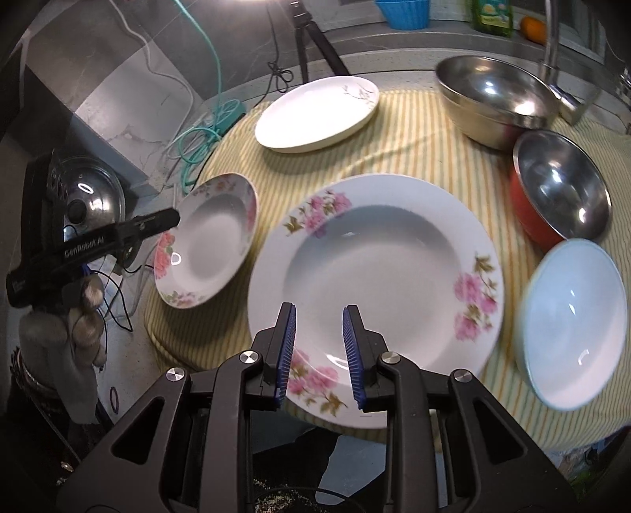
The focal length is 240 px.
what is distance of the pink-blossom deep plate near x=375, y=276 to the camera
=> 19.2 centimeters
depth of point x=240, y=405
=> 5.5 centimeters
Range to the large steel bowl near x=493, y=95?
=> 18.5 centimeters
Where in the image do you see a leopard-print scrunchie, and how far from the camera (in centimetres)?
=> I can't see the leopard-print scrunchie here.
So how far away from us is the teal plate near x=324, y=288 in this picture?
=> I don't see a teal plate.
